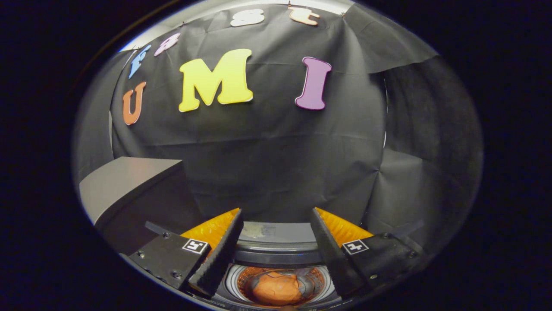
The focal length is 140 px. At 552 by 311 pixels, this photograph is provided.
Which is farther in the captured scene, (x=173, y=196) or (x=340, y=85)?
(x=340, y=85)

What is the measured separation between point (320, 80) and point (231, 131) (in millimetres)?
472

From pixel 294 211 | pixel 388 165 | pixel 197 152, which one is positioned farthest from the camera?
pixel 294 211

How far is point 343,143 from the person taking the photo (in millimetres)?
573

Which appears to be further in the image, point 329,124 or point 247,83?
point 329,124

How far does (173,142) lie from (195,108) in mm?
250

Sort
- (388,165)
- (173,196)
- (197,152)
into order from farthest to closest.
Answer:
(197,152) → (388,165) → (173,196)

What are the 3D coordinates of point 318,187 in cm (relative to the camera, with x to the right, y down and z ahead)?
(19.9, 18.0, 68.3)

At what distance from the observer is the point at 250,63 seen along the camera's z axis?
46.2 centimetres

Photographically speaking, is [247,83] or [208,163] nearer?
[247,83]

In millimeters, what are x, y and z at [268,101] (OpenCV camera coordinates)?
(-46, -267, 537)

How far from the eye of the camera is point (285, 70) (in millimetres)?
487

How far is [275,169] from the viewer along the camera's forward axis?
660 mm

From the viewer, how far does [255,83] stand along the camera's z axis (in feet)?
1.65

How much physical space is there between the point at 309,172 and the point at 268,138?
268 millimetres

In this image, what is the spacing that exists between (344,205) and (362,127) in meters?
0.46

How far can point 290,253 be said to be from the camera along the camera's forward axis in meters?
0.22

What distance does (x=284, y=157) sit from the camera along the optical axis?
64.0cm

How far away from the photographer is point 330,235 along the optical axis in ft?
0.29

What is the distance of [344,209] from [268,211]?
44.1 centimetres

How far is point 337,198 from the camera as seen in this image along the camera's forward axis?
655mm

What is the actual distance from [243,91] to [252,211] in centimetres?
73.8

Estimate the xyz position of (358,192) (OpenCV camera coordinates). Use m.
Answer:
(0.387, 0.202, 0.584)
